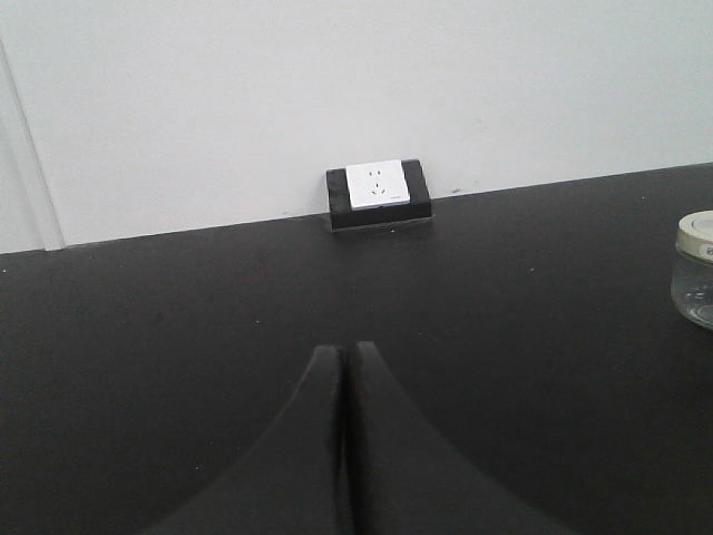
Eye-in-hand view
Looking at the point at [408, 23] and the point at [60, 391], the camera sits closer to the point at [60, 391].
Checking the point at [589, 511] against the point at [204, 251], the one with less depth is the point at [589, 511].
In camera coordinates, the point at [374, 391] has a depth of four inches.
